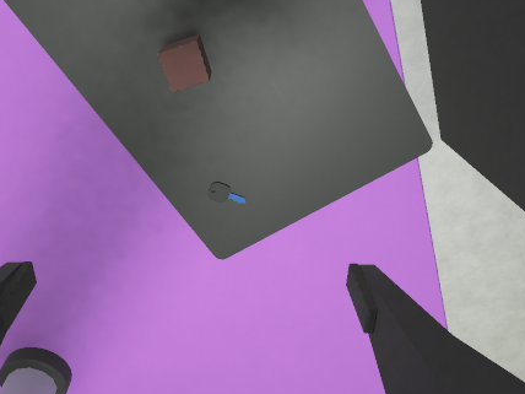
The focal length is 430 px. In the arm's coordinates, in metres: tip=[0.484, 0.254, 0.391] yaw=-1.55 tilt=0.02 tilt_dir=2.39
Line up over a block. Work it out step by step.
Block: at (185, 63)
Spot straight below the gripper: (219, 55)
Gap right in the image ≈ -0.027 m
Gap up in the image ≈ 0.001 m
Image right, in the arm's axes = (cos(yaw), sin(yaw)) = (cos(-1.55), sin(-1.55)) = (0.021, -1.000)
Image up, in the arm's axes = (-sin(yaw), cos(yaw)) = (1.000, 0.021)
Move = gap right * image right + gap up * image up = -0.027 * (0.021, -1.000) + 0.001 * (1.000, 0.021) = (0.000, 0.027) m
Goal = tip + move = (0.484, 0.254) + (0.000, 0.027) = (0.484, 0.281) m
Length of the move = sqrt(0.000^2 + 0.027^2) = 0.027 m
Already lined up (within 0.02 m)? 0.027 >= 0.02, so no
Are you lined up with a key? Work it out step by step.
Key: at (223, 193)
Spot straight below the gripper: (219, 55)
Gap right in the image ≈ 0.003 m
Gap up in the image ≈ -0.138 m
Image right, in the arm's axes = (cos(yaw), sin(yaw)) = (cos(-1.55), sin(-1.55)) = (0.021, -1.000)
Image up, in the arm's axes = (-sin(yaw), cos(yaw)) = (1.000, 0.021)
Move = gap right * image right + gap up * image up = 0.003 * (0.021, -1.000) + (-0.138) * (1.000, 0.021) = (-0.138, -0.006) m
Goal = tip + move = (0.484, 0.254) + (-0.138, -0.006) = (0.346, 0.248) m
Length of the move = sqrt((-0.138)^2 + (-0.006)^2) = 0.138 m
Lined up (within 0.02 m)? 0.138 >= 0.02, so no
